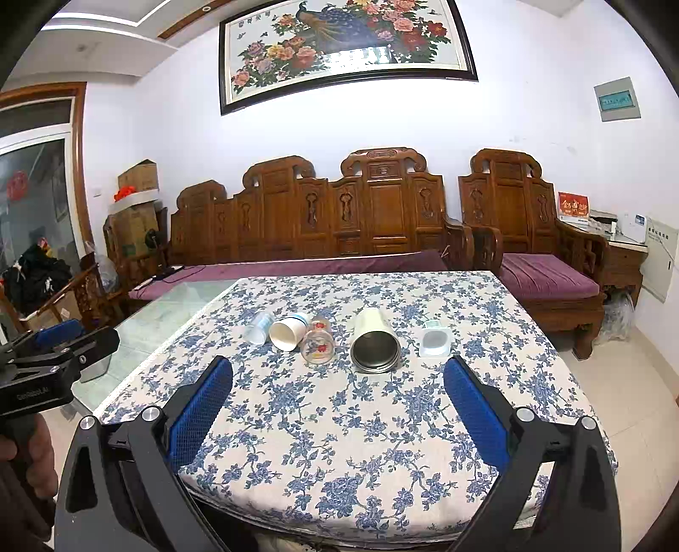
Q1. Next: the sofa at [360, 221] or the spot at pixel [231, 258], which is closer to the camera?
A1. sofa at [360, 221]

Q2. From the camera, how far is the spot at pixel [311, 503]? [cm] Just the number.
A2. 24

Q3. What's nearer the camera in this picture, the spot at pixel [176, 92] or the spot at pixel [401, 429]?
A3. spot at pixel [401, 429]

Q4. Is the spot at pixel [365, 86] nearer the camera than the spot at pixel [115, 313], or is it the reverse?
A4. spot at pixel [365, 86]

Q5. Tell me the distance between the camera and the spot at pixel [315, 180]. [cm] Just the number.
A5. 156

